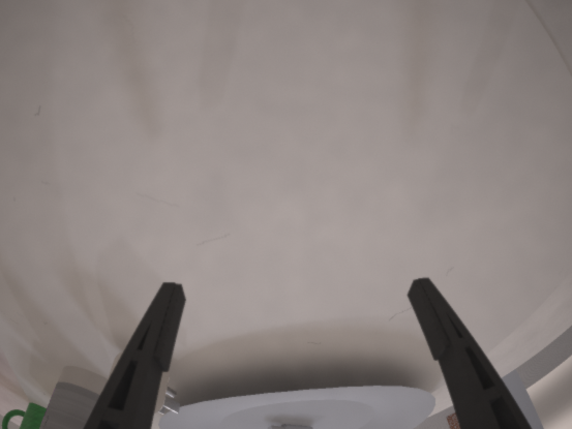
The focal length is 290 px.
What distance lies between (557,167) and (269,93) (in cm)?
13.3

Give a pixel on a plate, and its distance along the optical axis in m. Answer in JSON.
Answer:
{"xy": [326, 418], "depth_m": 0.196}

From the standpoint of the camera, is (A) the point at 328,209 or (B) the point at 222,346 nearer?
(A) the point at 328,209

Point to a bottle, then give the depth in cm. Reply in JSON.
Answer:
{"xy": [66, 416], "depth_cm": 12.1}

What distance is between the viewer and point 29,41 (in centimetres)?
5.7

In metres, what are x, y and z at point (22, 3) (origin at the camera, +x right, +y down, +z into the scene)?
(-0.084, -0.070, 0.049)

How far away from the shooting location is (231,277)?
0.11 metres

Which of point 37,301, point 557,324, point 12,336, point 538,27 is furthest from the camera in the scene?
point 557,324

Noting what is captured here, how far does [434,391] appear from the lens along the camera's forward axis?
206 millimetres

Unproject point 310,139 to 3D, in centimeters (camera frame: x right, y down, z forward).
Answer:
(0.7, -2.2, 8.5)

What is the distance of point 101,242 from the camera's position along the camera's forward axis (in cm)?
9.9

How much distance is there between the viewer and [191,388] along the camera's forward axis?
164 mm

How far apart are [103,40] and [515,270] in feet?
0.68

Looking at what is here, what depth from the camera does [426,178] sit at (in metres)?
0.09

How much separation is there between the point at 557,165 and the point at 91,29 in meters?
0.19

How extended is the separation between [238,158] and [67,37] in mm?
69

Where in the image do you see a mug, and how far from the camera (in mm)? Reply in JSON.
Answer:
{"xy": [26, 427], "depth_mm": 195}

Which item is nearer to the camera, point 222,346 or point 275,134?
point 275,134

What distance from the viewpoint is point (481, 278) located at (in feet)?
0.41

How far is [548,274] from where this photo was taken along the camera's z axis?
0.13 meters
